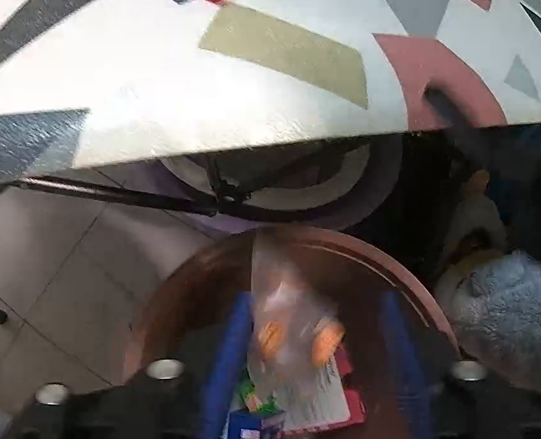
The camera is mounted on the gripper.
- pixel (8, 26) camera range: 156 mm
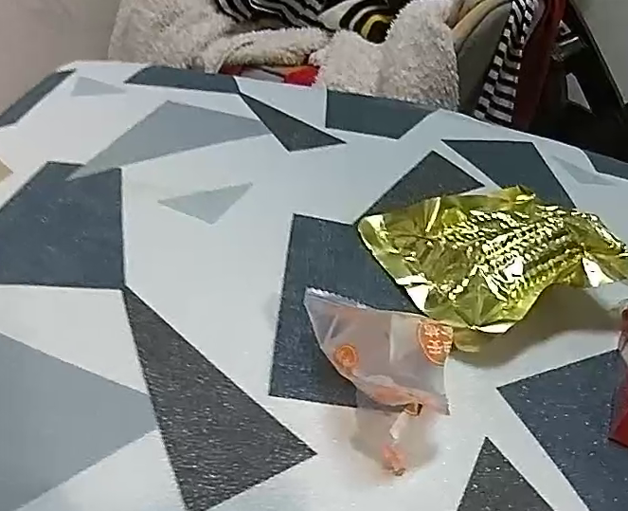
- pixel (349, 395) camera range: 238 mm
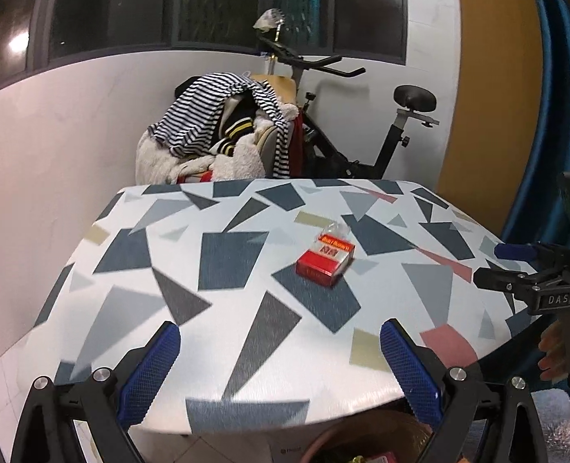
- pixel (449, 372) camera range: 62 mm
